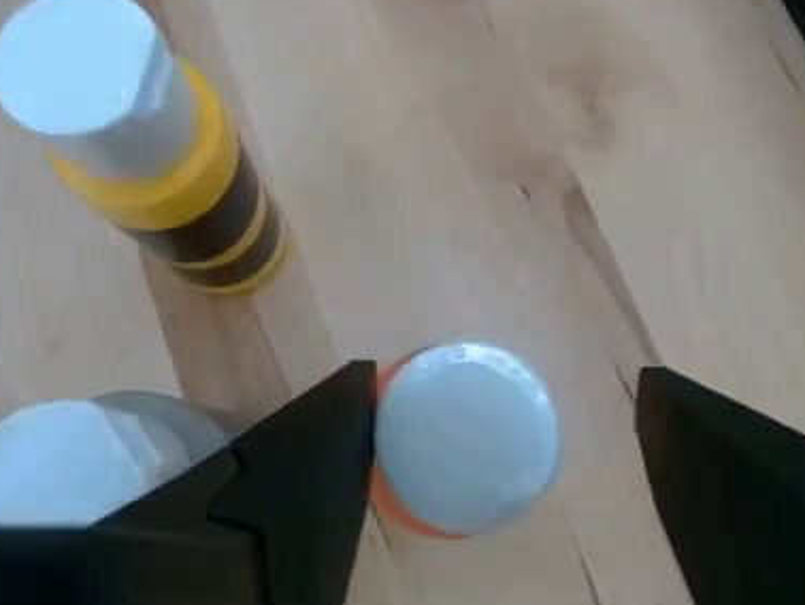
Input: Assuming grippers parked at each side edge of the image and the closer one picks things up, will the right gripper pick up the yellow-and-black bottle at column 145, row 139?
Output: no
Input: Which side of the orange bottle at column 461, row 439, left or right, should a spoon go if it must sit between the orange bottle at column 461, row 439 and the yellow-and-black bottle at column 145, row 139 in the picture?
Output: left
